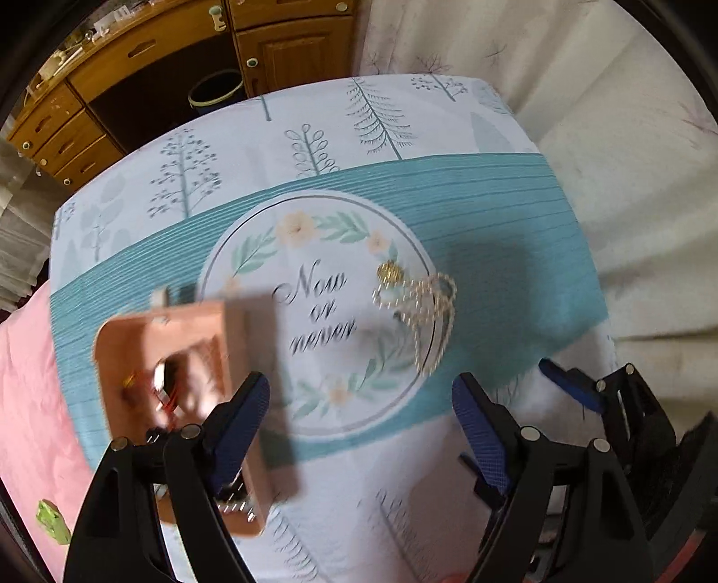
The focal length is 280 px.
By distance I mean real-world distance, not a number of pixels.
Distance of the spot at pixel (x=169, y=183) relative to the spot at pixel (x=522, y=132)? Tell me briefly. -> 17.1 inches or so.
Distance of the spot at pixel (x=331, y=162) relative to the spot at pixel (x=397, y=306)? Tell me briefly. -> 5.7 inches or so.
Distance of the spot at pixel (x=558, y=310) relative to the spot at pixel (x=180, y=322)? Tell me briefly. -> 14.3 inches or so.
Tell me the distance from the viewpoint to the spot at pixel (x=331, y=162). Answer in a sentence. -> It's roughly 9.2 inches from the lens.
